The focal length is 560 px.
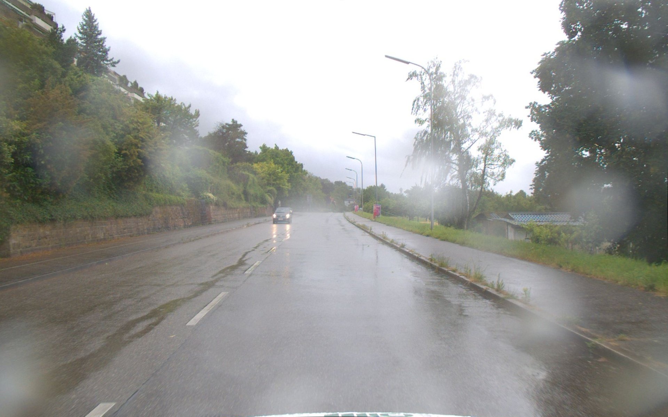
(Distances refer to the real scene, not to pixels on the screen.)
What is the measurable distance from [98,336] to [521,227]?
113 ft

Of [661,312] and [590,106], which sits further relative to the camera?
[590,106]

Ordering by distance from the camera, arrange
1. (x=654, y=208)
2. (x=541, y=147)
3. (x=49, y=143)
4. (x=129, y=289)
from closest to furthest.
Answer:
(x=129, y=289)
(x=654, y=208)
(x=49, y=143)
(x=541, y=147)

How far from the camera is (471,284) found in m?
11.2

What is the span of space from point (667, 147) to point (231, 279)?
1160 centimetres

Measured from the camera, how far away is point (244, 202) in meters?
65.6

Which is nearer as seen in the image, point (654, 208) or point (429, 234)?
point (654, 208)

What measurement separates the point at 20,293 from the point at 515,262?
411 inches

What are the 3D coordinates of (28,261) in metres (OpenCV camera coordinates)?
(-8.34, 1.45, 15.05)

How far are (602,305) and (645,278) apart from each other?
1.97 m

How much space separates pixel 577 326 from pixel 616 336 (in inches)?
28.4

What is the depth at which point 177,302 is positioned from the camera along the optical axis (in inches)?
364

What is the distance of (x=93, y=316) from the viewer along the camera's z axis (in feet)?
26.3

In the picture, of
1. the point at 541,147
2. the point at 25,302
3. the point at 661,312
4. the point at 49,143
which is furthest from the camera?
the point at 541,147

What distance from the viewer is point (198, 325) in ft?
23.8

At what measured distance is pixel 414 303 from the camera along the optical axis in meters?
9.04

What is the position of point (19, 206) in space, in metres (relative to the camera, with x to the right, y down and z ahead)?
(-9.72, 0.04, 17.04)

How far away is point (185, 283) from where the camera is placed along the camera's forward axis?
11290mm

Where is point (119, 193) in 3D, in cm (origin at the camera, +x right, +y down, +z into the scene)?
(-1053, -54, 2693)

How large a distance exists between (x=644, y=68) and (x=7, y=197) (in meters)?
18.4

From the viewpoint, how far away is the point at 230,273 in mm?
12860

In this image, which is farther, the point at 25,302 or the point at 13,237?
the point at 13,237

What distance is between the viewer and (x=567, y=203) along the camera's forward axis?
20.9 metres
